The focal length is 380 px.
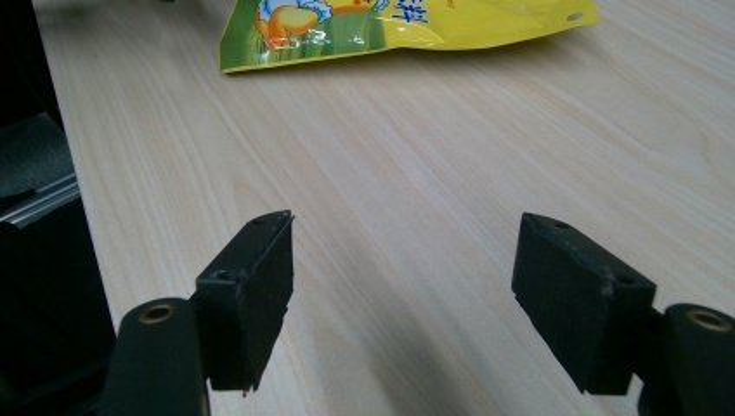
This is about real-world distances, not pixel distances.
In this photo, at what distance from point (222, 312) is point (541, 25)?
19.9 centimetres

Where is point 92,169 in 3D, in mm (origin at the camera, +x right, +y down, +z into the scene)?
(-146, -21, 200)

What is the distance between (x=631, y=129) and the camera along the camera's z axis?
0.559 ft

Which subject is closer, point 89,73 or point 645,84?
point 645,84

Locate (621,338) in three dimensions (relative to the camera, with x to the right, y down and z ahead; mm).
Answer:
(46, 24, 67)

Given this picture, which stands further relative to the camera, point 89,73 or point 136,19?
point 136,19

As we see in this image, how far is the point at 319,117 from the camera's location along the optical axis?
19.9 centimetres

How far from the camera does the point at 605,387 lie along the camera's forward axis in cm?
7.1

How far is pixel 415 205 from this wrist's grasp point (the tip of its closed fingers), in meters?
0.053

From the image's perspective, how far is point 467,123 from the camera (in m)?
0.184

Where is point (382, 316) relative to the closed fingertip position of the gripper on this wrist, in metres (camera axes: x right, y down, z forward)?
(-0.003, 0.034, 0.029)

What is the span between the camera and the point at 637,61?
191mm

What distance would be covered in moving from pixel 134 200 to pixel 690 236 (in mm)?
243

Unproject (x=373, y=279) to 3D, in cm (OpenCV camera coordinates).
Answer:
(0.3, 2.9, 14.9)

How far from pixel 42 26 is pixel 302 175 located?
266 mm

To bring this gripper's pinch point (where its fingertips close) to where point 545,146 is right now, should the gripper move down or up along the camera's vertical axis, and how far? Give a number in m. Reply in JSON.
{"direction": "up", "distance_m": 0.034}

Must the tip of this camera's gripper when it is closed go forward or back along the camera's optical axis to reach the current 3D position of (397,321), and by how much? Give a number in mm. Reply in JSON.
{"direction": "forward", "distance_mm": 27}

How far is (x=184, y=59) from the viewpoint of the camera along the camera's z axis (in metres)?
0.241

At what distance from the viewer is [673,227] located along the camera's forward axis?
144 millimetres

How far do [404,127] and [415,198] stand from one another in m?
0.042

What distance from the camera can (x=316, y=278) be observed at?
6.00 inches

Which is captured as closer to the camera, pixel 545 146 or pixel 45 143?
pixel 545 146

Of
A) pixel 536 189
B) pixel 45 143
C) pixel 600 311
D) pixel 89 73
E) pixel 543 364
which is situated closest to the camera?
pixel 600 311

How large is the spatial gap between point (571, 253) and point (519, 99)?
0.133 m

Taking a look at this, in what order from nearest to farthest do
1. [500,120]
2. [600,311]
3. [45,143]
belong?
[600,311]
[500,120]
[45,143]

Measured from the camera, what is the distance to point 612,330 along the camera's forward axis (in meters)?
0.067

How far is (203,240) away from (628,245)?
0.575 feet
